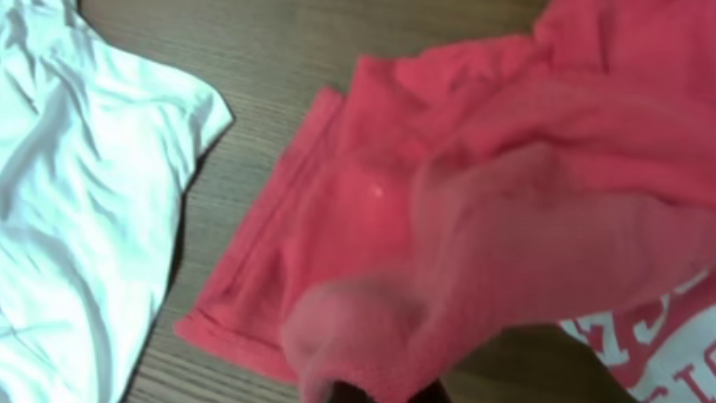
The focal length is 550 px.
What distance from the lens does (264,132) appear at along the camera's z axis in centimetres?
33.1

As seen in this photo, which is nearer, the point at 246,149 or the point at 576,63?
the point at 576,63

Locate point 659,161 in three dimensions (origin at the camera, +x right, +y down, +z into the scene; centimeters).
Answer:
(15.5, -2.0, 27.1)

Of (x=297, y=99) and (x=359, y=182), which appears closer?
(x=359, y=182)

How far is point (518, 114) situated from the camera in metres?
0.280

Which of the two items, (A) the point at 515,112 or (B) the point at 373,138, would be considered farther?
(B) the point at 373,138

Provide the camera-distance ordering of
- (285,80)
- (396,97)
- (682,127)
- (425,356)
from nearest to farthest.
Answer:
(425,356) < (682,127) < (396,97) < (285,80)

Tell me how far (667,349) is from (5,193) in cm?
37.5

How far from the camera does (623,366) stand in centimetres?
27.8

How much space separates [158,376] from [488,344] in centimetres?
18.9

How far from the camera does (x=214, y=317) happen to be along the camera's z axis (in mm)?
319

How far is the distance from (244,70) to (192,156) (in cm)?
6.1

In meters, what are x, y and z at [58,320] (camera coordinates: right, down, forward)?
(-0.171, 0.068, 0.327)

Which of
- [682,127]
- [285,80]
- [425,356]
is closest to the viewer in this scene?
[425,356]

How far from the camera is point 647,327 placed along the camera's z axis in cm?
27.4

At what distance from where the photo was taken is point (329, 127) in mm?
322

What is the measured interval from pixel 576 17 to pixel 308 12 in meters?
0.156

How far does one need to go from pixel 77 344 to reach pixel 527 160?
0.270 metres

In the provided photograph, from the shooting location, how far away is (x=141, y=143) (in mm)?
330

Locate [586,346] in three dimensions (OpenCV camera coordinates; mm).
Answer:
(127, 80, 299)

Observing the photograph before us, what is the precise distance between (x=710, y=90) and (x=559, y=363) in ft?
0.546

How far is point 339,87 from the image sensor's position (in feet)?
1.075

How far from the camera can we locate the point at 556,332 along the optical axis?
0.301m
